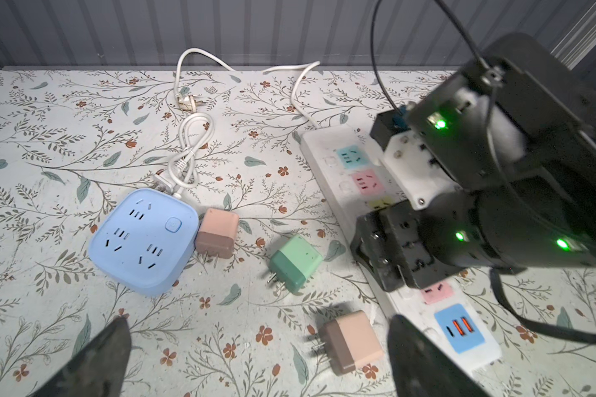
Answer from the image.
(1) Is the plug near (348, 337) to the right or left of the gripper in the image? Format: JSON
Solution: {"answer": "right"}
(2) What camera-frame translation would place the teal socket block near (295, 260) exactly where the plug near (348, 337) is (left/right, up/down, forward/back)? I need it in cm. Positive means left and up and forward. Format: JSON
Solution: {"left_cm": -4.4, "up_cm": -5.4, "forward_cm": -4.2}
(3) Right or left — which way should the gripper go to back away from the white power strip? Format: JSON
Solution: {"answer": "left"}
